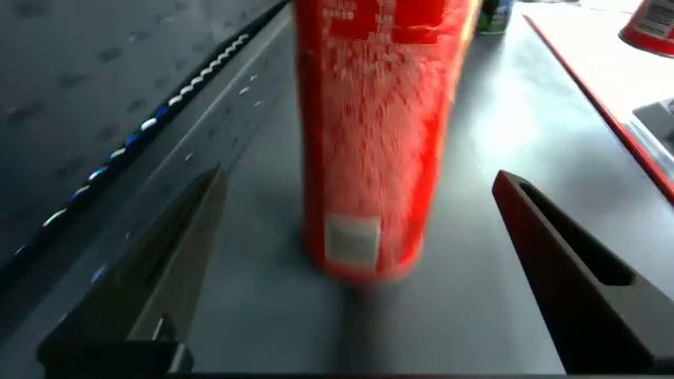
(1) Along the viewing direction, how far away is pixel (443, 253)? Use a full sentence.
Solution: In this image, the depth of pixel (443, 253) is roughly 18.8 cm.
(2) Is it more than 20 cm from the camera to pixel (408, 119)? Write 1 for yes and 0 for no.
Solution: 0
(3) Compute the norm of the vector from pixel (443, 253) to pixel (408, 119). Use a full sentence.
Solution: In the real scene, pixel (443, 253) and pixel (408, 119) are separated by 10.6 cm, point to point.
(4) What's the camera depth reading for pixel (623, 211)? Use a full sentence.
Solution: Relative to the camera, pixel (623, 211) sits at a depth of 21.6 cm.
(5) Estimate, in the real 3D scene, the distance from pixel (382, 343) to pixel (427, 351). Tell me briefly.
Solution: The Euclidean distance from pixel (382, 343) to pixel (427, 351) measures 1.9 cm.
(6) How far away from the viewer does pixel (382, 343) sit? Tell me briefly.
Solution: Pixel (382, 343) appears at a camera distance of 15.0 cm.
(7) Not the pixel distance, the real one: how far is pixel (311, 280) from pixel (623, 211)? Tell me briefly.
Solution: The distance separating pixel (311, 280) and pixel (623, 211) is roughly 20.6 cm.
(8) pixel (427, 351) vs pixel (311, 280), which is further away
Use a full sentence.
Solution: Comparing pixel (311, 280) and pixel (427, 351), the more distant object is pixel (311, 280).
